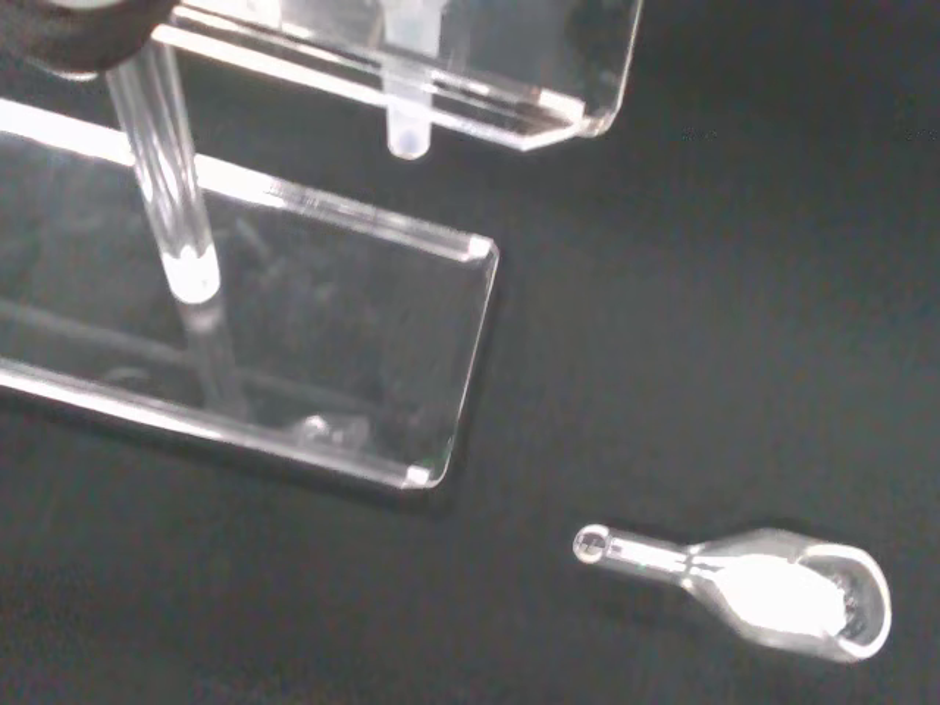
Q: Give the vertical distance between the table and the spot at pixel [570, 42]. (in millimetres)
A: Roughly 183 mm.
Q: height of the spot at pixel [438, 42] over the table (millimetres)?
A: Roughly 180 mm.
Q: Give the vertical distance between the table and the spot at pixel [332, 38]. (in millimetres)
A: Roughly 177 mm.
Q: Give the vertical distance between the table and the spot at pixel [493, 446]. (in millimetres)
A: Roughly 0 mm.
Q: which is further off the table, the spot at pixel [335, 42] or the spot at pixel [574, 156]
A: The spot at pixel [335, 42].
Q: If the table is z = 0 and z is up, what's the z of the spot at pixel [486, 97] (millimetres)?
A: Roughly 178 mm.
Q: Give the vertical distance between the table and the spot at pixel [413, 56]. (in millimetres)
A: Roughly 179 mm.
